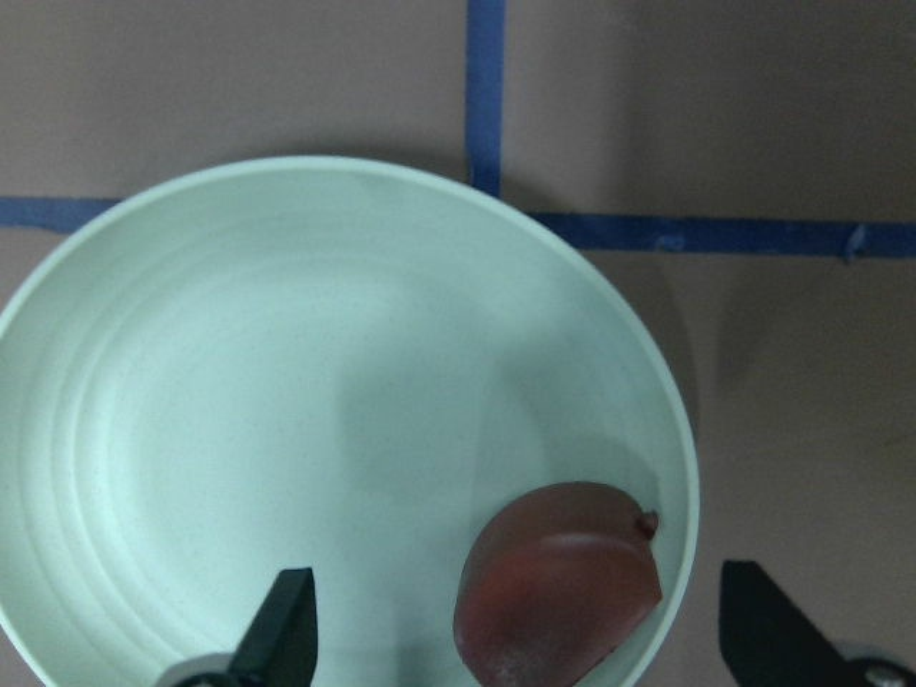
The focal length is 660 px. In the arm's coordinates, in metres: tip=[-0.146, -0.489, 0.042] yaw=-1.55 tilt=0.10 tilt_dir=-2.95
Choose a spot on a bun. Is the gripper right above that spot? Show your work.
Bun: pixel (561, 584)
Going straight down, the gripper lands at: (508, 552)
Error right in the image: about 0.013 m
Error up in the image: about -0.005 m
Image right, in the arm's axes = (cos(yaw), sin(yaw)) = (cos(-1.55), sin(-1.55)) = (0.021, -1.000)
Image up, in the arm's axes = (-sin(yaw), cos(yaw)) = (1.000, 0.021)
Move = error right * image right + error up * image up = 0.013 * (0.021, -1.000) + (-0.005) * (1.000, 0.021) = (-0.005, -0.013) m
Target = tip + move = (-0.146, -0.489) + (-0.005, -0.013) = (-0.151, -0.502) m
Length of the move = sqrt((-0.005)^2 + (-0.013)^2) = 0.014 m
Lined up (within 0.02 m)? 0.014 < 0.02, so yes
